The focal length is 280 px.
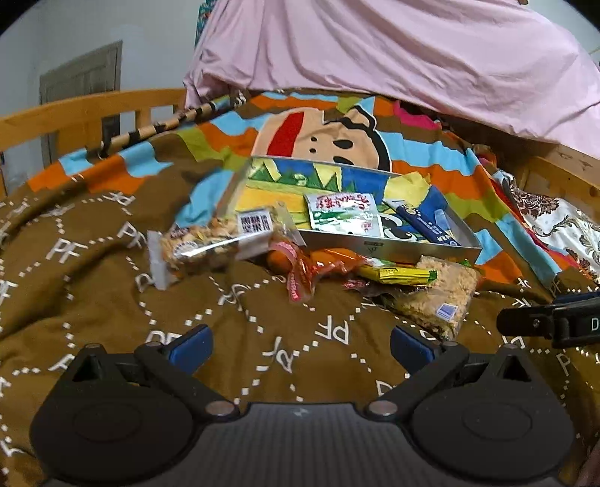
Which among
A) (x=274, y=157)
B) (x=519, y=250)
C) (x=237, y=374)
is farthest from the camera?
(x=274, y=157)

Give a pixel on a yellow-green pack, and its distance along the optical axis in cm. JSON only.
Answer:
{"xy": [397, 275], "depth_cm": 23.3}

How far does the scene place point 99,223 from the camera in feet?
0.701

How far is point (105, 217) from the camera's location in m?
0.224

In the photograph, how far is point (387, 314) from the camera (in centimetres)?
24.8

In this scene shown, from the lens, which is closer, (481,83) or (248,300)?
(248,300)

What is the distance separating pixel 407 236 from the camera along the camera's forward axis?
15.38 inches

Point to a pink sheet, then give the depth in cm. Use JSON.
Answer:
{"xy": [375, 49], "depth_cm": 64.0}

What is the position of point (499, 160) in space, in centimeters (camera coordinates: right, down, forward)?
(70.1, -35.2, 75.1)

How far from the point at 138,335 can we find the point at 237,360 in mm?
83

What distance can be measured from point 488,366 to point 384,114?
0.702 metres

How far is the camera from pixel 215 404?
0.199ft

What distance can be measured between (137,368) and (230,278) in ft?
0.549

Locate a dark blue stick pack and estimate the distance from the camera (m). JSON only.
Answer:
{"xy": [428, 224], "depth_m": 0.405}

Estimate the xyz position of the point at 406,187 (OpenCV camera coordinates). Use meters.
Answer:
(0.208, -0.142, 0.507)

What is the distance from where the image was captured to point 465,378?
0.262 feet

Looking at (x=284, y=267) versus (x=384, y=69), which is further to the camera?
(x=384, y=69)

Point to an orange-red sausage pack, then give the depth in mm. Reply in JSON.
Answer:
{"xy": [311, 266], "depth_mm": 257}

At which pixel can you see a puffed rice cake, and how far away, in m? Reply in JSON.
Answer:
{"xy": [438, 295], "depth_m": 0.242}

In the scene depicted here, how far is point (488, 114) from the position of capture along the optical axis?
0.570 metres

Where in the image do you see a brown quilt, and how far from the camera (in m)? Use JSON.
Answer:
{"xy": [112, 299], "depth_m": 0.187}

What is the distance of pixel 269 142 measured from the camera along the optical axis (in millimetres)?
546

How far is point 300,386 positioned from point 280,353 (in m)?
0.029
